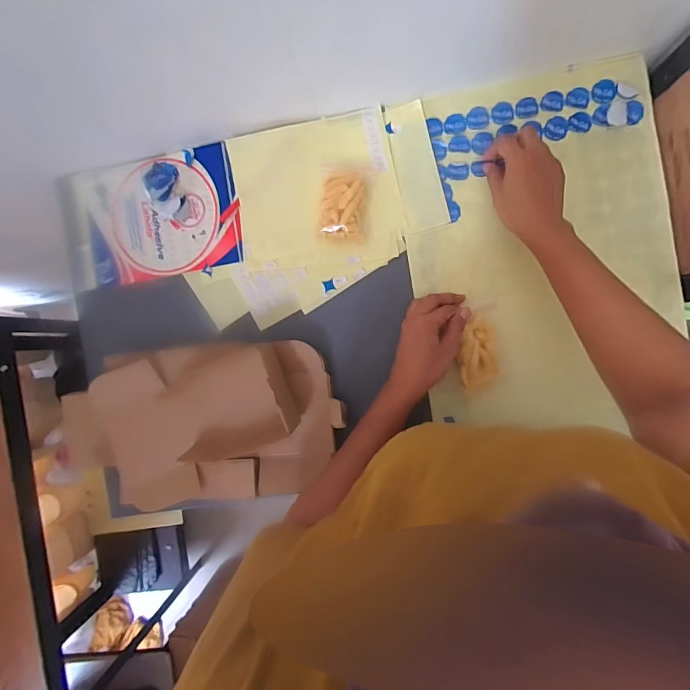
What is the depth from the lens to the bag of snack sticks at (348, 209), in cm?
52.0
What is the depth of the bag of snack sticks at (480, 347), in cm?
49.4
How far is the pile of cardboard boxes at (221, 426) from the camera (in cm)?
52.4
